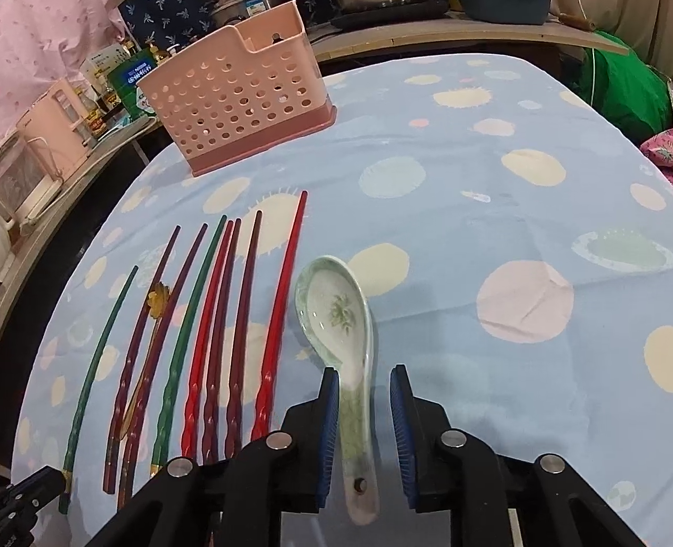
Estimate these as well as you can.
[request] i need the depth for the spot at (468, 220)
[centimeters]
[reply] About 17.6 centimeters from the camera.
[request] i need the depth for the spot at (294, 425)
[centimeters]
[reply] About 8.8 centimeters from the camera.
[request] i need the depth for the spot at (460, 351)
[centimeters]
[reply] About 13.2 centimeters from the camera.
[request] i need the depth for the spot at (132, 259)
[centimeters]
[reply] About 29.5 centimeters from the camera.
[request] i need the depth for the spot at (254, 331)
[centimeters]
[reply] About 17.9 centimeters from the camera.
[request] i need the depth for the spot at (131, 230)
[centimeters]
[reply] About 34.5 centimeters from the camera.
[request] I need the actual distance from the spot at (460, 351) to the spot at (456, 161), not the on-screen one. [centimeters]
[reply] I get 14.6 centimeters.
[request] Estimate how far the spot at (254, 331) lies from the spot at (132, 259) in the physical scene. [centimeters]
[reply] Roughly 21.0 centimeters.
